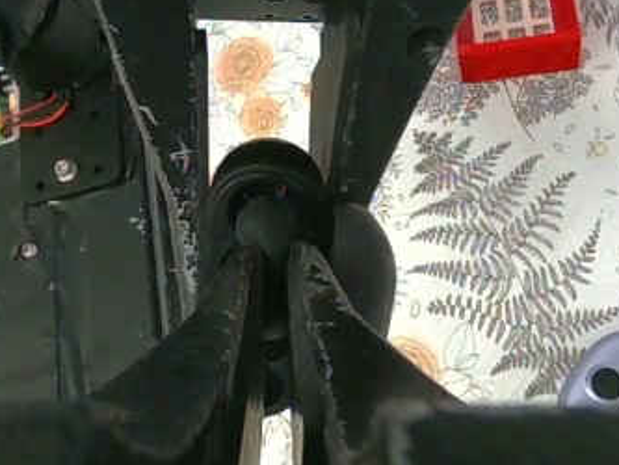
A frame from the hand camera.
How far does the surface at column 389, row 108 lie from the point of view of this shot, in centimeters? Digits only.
15.9
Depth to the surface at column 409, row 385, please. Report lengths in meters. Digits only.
0.086
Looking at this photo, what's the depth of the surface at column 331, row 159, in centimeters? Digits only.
16.6
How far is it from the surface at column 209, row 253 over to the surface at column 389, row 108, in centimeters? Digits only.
4.6
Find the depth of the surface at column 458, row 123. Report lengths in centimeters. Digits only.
45.3
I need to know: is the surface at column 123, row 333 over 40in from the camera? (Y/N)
N
